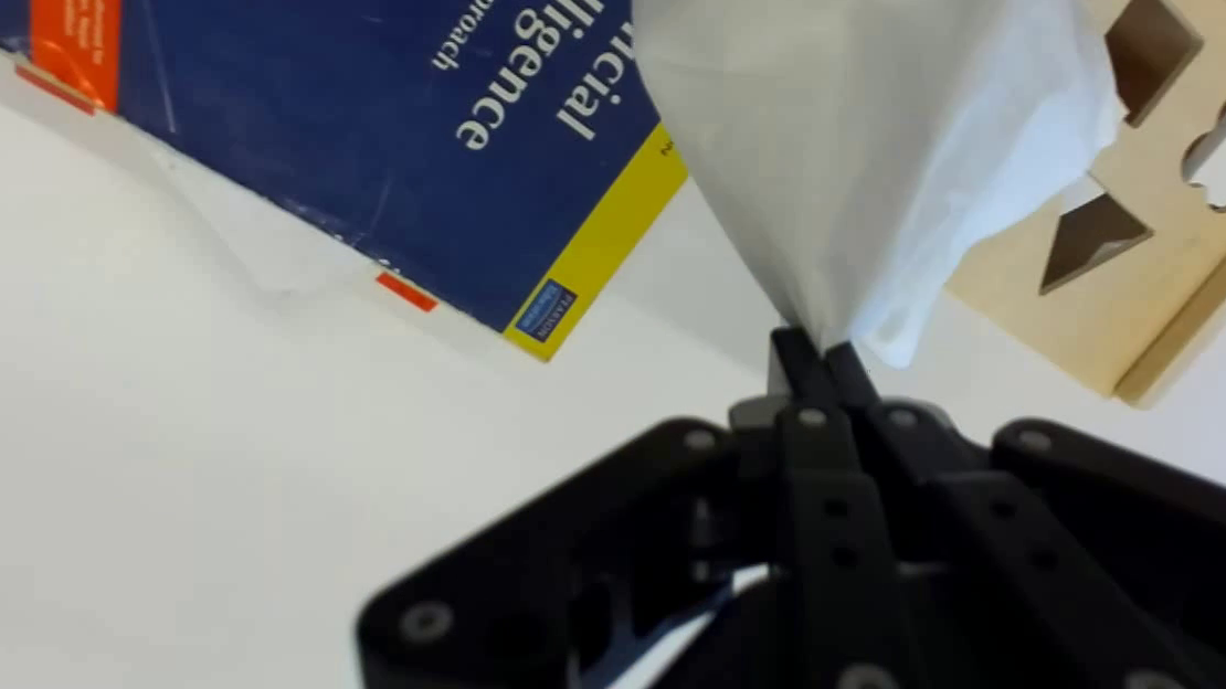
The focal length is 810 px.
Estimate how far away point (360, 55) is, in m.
0.277
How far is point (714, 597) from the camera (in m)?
0.122
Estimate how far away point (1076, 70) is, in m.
0.154
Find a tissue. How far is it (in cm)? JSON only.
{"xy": [874, 93], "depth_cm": 15.5}
